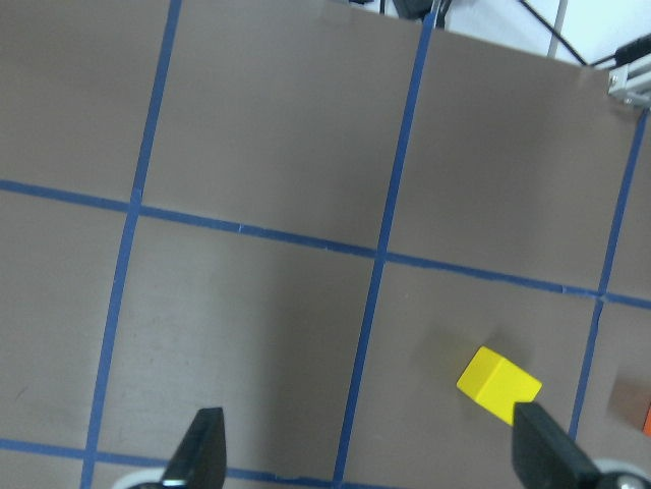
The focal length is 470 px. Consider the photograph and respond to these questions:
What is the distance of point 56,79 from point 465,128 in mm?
391

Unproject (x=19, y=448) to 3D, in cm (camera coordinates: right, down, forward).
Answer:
(-28.6, 18.8, 43.5)

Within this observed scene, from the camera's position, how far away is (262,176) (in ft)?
1.493

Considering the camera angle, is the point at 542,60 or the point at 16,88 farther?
the point at 542,60

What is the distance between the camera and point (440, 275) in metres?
0.481

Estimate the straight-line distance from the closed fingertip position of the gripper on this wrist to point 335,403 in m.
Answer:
0.327

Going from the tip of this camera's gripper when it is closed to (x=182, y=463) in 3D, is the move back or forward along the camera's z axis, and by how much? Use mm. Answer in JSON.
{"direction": "back", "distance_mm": 46}

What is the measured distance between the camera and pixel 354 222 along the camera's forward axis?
18.42 inches

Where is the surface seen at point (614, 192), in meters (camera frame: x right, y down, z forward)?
(0.306, -0.058, 0.502)

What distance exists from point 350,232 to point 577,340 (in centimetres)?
27.1

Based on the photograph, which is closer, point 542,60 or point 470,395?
point 470,395

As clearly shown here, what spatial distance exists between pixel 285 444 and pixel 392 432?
10.9 centimetres

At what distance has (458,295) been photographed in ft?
1.589

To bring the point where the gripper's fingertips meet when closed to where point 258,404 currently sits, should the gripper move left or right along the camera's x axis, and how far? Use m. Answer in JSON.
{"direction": "left", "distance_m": 0.080}

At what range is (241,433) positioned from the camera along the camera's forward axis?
1.513 feet

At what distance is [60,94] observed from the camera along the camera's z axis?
42.9 centimetres

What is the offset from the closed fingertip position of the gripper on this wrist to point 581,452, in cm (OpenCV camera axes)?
(4.9, -0.8, -4.6)

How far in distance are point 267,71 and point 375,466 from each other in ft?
1.330

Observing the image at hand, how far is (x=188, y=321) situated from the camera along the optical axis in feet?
1.480

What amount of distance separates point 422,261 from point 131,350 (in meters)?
0.295

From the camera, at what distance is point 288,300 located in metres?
0.462

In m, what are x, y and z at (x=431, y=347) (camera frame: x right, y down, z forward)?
(0.106, 0.104, 0.483)

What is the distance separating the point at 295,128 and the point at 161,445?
1.085 ft

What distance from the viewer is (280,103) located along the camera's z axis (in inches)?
17.91
